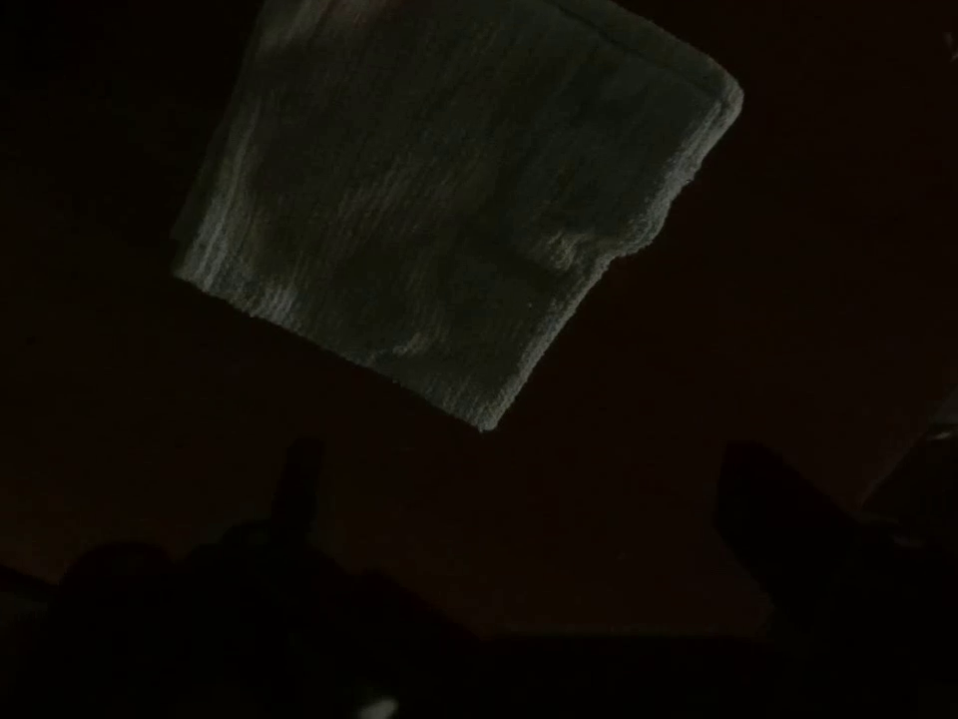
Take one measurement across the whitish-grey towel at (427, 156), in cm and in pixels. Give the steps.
Physical span ≈ 17.9 cm
Endpoints: (246, 66), (623, 254)
Span in pixels = √((623 − 246)² + (254 − 66)²) = 421 px
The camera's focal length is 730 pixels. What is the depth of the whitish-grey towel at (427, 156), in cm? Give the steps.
Distance from the camera = focal length × physical span ÷ span in pixels = 730 × 17.9 ÷ 421 = 31.0 cm
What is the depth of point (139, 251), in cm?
37.0
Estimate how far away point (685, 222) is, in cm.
35.6
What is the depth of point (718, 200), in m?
0.352
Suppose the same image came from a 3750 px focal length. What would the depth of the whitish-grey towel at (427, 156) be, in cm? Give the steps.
Distance from the camera = focal length × physical span ÷ span in pixels = 3750 × 17.9 ÷ 421 = 159.4 cm
